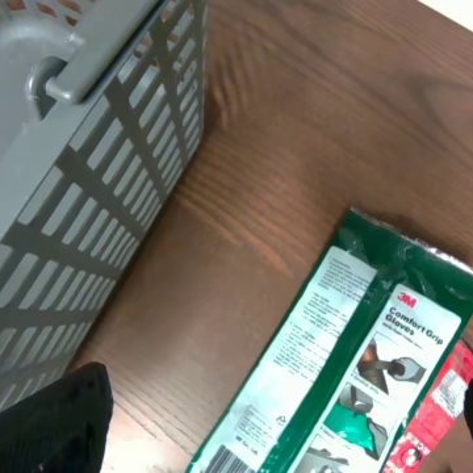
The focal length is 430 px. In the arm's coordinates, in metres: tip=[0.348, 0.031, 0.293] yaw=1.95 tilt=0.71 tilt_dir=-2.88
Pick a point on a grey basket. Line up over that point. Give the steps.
Grey basket: at (21, 178)
Going straight down, the gripper lands at: (247, 353)
Offset right in the picture ≈ -0.093 m
Offset up in the picture ≈ 0.068 m
Picture right, in the arm's axes = (cos(yaw), sin(yaw)) = (cos(1.95), sin(1.95)) = (-0.370, 0.929)
Picture up, in the arm's axes = (-sin(yaw), cos(yaw)) = (-0.929, -0.370)
Move = offset right * picture right + offset up * picture up = -0.093 * (-0.370, 0.929) + 0.068 * (-0.929, -0.370) = (-0.029, -0.112) m
Goal = tip + move = (0.348, 0.031) + (-0.029, -0.112) = (0.319, -0.081) m
Distance to move = sqrt((-0.029)^2 + (-0.112)^2) = 0.116 m
Lined up to begin with (within 0.02 m)? 0.116 >= 0.02, so no
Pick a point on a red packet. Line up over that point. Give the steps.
Red packet: at (442, 406)
Going straight down, the gripper lands at: (247, 353)
Offset right in the picture ≈ 0.164 m
Offset up in the picture ≈ -0.040 m
Picture right, in the arm's axes = (cos(yaw), sin(yaw)) = (cos(1.95), sin(1.95)) = (-0.370, 0.929)
Picture up, in the arm's axes = (-sin(yaw), cos(yaw)) = (-0.929, -0.370)
Move = offset right * picture right + offset up * picture up = 0.164 * (-0.370, 0.929) + (-0.040) * (-0.929, -0.370) = (-0.024, 0.167) m
Goal = tip + move = (0.348, 0.031) + (-0.024, 0.167) = (0.324, 0.198) m
Distance to move = sqrt((-0.024)^2 + 0.167^2) = 0.169 m
Lined up to begin with (within 0.02 m)? 0.169 >= 0.02, so no
